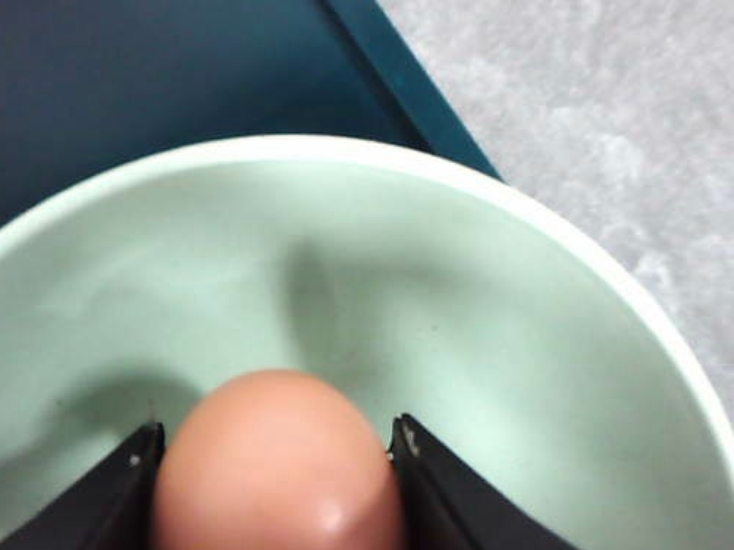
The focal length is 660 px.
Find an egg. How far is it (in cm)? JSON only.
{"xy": [279, 517], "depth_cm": 9.5}
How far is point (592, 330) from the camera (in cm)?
11.1
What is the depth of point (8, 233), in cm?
9.6
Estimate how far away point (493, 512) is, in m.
0.09
